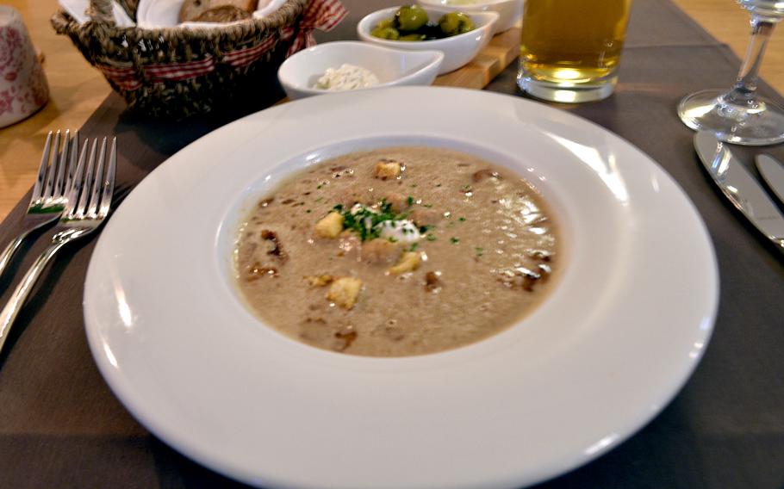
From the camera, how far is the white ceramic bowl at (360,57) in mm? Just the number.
573
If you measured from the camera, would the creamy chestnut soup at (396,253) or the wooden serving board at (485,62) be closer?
creamy chestnut soup
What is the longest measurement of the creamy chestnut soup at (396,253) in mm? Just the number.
166
